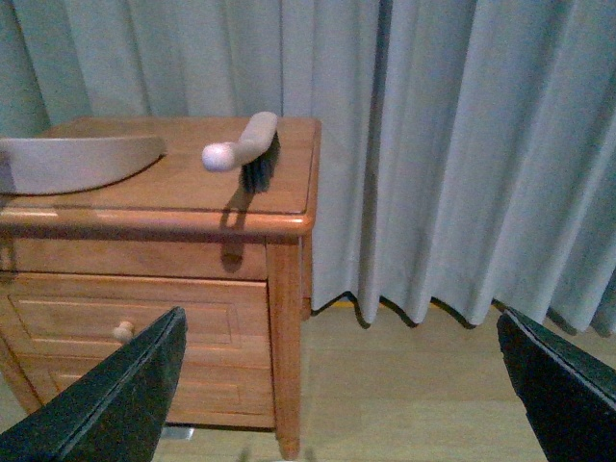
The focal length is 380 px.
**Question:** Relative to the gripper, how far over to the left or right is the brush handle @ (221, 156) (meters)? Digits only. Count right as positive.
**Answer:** -0.079

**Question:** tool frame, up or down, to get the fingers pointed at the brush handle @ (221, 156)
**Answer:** down

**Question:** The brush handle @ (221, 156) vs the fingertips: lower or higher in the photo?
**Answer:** higher

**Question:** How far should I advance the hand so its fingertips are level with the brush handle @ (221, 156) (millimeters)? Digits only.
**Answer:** 229

